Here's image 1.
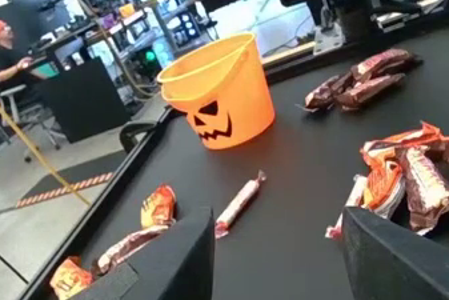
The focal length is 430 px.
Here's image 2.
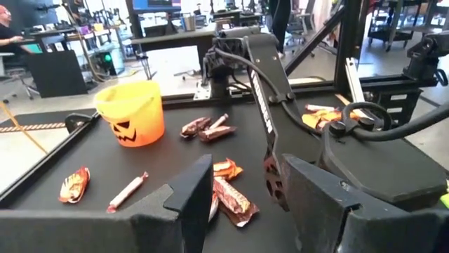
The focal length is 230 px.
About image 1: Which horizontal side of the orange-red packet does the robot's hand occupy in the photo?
right
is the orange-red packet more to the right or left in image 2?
left
